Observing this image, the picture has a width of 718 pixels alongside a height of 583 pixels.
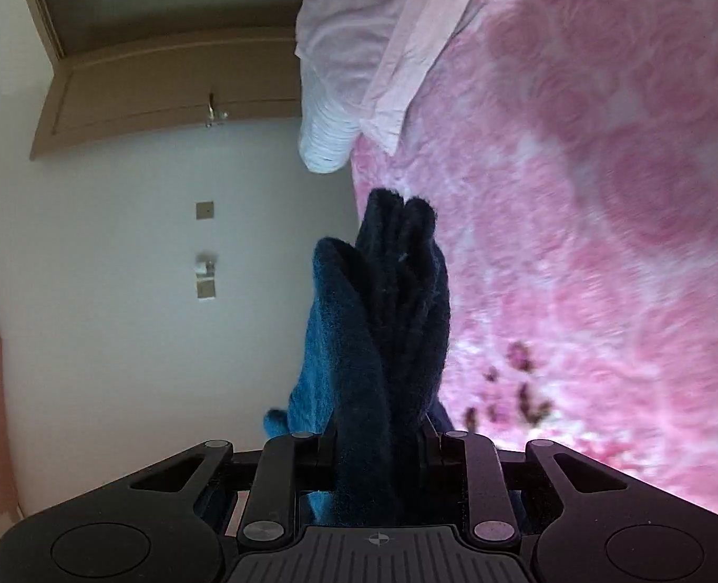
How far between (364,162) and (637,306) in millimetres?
821

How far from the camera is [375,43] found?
0.585m

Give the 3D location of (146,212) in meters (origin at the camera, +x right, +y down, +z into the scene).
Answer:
(-1.046, -0.408, 1.724)

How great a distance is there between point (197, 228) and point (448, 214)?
4.835 ft

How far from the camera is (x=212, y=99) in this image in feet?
6.008

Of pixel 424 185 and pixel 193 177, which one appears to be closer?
pixel 424 185

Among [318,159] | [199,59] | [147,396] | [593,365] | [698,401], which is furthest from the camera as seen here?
[199,59]

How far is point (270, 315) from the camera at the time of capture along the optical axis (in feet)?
5.959

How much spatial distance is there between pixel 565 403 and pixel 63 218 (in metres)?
2.188

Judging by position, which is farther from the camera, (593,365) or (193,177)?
(193,177)

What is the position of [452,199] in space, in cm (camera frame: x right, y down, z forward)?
(15.6, -15.6, 63.9)

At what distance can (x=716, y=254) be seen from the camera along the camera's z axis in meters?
0.221

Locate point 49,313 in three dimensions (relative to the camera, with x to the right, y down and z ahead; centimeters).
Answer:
(-154.0, 6.7, 150.8)

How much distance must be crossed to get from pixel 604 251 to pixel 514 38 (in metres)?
0.316

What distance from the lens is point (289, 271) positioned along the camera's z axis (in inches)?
73.50

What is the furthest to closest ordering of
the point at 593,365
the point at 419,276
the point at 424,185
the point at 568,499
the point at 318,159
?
1. the point at 318,159
2. the point at 424,185
3. the point at 593,365
4. the point at 419,276
5. the point at 568,499

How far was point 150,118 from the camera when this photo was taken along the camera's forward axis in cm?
171.9

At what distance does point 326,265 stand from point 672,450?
35.8 centimetres

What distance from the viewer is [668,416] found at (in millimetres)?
268

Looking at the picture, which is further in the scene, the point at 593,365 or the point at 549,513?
the point at 593,365

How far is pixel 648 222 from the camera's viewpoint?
290 millimetres

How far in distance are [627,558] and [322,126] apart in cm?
101.6

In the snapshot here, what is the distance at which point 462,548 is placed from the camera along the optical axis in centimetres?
5.1
